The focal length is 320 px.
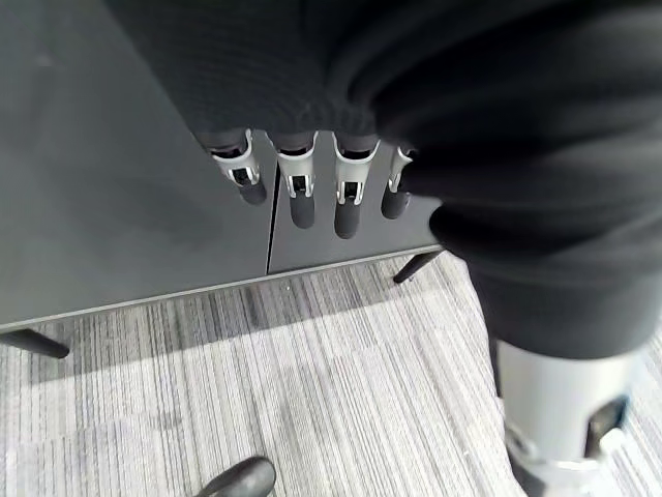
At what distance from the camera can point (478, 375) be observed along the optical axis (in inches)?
32.29

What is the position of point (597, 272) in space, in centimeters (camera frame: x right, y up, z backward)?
(4.4, -0.1, -5.6)

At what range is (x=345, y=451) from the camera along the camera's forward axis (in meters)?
0.651

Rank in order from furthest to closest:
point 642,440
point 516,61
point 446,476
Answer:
point 642,440 > point 446,476 > point 516,61

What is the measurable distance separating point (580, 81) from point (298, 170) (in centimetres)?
11.4

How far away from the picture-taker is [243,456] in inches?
23.86

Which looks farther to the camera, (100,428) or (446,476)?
(446,476)

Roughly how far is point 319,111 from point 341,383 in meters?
0.699

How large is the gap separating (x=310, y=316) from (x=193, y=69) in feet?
2.349

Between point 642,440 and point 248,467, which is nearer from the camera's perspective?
point 248,467

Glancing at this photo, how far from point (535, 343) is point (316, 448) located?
2.201 ft

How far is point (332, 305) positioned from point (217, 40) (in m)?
0.745

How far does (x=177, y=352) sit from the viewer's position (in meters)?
0.660

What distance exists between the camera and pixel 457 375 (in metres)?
0.801

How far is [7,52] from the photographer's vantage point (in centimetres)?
16.3

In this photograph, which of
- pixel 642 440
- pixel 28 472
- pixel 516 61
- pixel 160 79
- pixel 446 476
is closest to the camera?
pixel 516 61

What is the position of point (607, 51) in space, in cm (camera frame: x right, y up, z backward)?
(3.4, 2.7, -4.0)

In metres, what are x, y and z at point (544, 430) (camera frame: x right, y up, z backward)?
(0.048, -0.038, -0.076)

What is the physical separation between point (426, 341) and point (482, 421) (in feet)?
0.711

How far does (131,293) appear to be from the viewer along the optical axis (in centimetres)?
40.8

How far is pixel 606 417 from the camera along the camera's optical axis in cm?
6.9

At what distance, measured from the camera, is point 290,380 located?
0.686 m

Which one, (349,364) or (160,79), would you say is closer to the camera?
(160,79)
